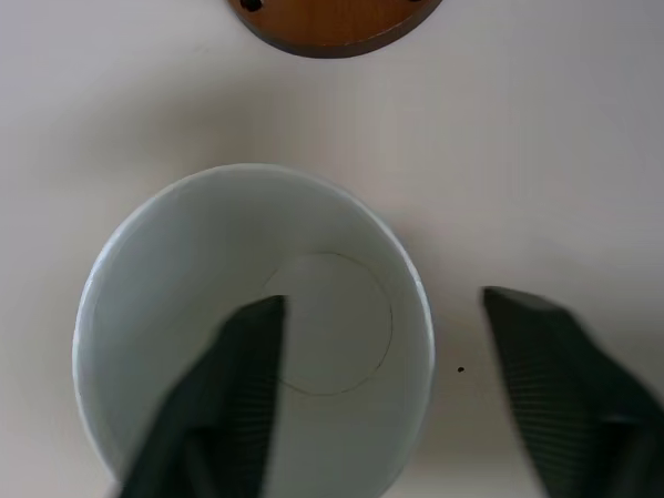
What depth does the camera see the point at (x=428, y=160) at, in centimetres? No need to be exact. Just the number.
17

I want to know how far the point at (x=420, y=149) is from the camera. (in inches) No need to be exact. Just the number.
7

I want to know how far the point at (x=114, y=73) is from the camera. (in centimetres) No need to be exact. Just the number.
19

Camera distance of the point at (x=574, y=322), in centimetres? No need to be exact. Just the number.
8

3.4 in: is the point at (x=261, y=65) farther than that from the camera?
yes

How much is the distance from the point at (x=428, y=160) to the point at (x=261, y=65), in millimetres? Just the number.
78

